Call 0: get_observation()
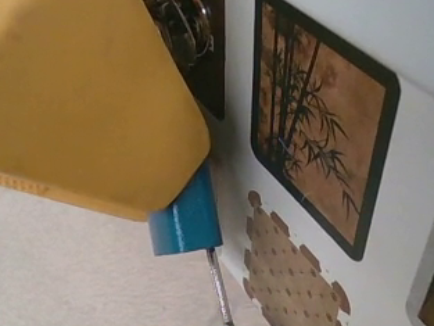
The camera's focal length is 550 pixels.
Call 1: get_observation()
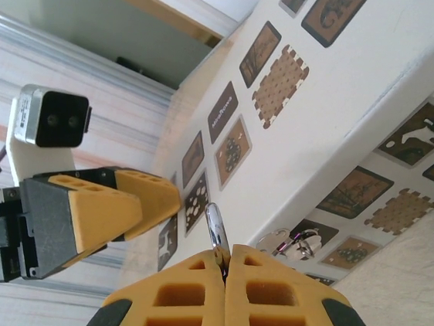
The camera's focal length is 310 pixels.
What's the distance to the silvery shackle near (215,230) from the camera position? About 0.088 m
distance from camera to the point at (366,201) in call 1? About 0.142 m
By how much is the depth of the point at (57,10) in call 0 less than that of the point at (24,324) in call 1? 0.604 m
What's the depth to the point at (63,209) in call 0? About 0.235 m
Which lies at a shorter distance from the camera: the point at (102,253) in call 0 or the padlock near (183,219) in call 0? The padlock near (183,219) in call 0
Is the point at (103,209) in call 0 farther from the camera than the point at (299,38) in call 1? No
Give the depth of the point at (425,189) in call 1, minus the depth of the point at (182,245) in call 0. 0.054 m
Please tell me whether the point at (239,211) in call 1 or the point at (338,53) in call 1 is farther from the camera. The point at (239,211) in call 1
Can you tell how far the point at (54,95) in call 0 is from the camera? About 0.066 m
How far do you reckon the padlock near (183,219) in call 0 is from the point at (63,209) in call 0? About 0.160 m
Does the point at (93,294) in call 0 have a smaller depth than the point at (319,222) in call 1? No
